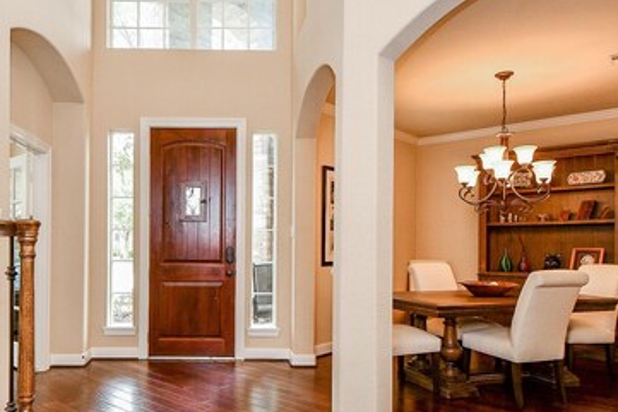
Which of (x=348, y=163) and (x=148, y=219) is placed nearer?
(x=348, y=163)

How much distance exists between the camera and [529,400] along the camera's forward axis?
3791 mm

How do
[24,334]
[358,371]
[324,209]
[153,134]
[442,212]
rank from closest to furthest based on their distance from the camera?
[24,334], [358,371], [153,134], [324,209], [442,212]

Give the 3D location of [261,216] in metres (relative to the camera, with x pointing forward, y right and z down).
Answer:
(4.71, -0.51, 0.11)

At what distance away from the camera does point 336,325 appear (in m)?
2.80

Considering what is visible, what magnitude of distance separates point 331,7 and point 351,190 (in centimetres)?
134

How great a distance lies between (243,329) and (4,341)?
7.88 feet

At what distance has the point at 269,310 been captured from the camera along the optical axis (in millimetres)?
4670

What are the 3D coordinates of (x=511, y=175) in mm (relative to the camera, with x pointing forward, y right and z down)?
(4508, 1678, -241)

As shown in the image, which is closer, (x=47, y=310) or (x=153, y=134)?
(x=47, y=310)

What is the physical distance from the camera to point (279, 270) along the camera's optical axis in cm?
466

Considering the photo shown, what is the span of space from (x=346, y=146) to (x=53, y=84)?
2.73 metres

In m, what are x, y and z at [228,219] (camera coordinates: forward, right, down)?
(4.56, -0.81, 0.14)

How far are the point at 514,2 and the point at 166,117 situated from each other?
2.91 m

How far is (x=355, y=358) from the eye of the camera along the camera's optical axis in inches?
106

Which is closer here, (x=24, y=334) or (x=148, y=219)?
(x=24, y=334)

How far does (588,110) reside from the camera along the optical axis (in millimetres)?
5992

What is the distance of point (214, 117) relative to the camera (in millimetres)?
4614

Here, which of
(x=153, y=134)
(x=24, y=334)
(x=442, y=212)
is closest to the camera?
(x=24, y=334)

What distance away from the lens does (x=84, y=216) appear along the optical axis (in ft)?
13.2

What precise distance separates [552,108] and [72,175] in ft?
16.9

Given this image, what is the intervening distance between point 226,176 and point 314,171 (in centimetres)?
85

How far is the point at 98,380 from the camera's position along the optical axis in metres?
3.55
